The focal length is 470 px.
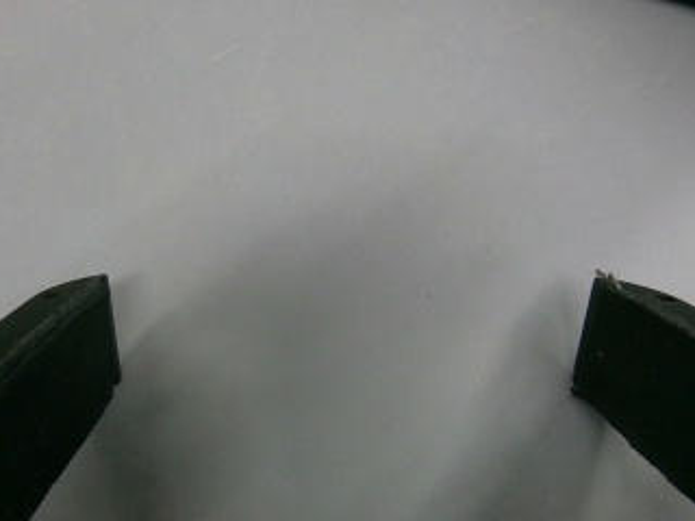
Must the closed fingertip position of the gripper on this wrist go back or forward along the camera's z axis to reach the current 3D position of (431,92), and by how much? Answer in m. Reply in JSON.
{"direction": "forward", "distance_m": 0.029}

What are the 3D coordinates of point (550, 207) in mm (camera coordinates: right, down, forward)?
(53, -14, 128)

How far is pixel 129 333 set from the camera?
0.102m

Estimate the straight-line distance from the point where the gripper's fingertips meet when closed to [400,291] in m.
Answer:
0.013

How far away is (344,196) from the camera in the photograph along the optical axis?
4.86 inches

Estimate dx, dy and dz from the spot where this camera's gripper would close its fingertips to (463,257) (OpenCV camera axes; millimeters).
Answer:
(29, -7, 7)

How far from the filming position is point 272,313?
10.7 centimetres

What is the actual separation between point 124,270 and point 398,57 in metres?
0.103

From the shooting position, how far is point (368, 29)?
5.89 inches

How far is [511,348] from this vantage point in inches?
4.38

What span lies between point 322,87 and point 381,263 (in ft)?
0.192

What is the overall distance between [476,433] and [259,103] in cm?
10.3

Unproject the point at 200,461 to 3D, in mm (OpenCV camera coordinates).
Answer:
(-30, 41, 92)

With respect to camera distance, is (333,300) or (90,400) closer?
(90,400)

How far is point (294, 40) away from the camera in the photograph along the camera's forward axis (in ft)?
0.480

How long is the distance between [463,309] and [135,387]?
0.075m

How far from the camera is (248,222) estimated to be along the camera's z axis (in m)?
0.116

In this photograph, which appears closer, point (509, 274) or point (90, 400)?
point (90, 400)

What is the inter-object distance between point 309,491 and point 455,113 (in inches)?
4.21

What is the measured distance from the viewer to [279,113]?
133mm

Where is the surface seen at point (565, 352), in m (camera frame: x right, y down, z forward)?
(0.048, 0.021, 0.110)

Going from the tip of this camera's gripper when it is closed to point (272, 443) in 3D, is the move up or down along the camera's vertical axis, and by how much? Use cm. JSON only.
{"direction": "down", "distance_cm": 3.2}

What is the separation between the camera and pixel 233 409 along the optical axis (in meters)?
0.097

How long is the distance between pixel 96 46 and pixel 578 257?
0.150m
